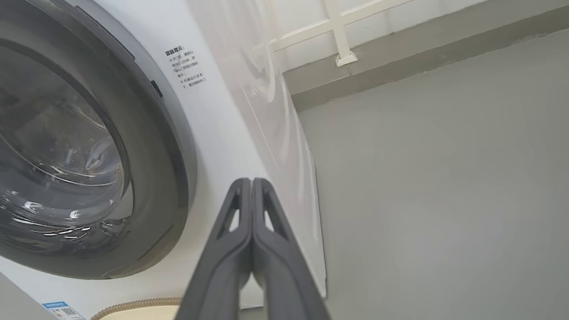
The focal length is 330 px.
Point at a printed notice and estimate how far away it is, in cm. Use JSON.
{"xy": [183, 58], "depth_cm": 35.4}
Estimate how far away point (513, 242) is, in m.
0.504
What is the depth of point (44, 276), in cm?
61.0
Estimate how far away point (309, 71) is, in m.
1.192
